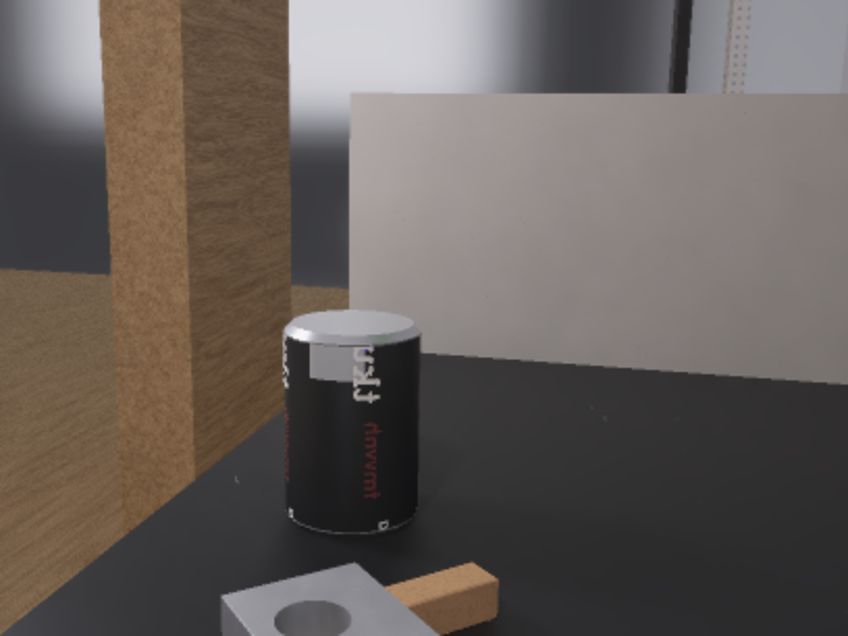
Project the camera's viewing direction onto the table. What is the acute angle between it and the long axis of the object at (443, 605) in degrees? 56
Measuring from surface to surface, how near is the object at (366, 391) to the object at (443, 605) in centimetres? 7.6
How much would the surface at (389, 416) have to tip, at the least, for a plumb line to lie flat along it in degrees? 0
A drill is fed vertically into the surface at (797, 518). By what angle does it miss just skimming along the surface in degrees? 90
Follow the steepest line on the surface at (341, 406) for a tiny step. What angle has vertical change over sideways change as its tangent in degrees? 90
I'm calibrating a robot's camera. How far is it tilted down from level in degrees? 12
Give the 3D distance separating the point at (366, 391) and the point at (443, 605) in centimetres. 11.9
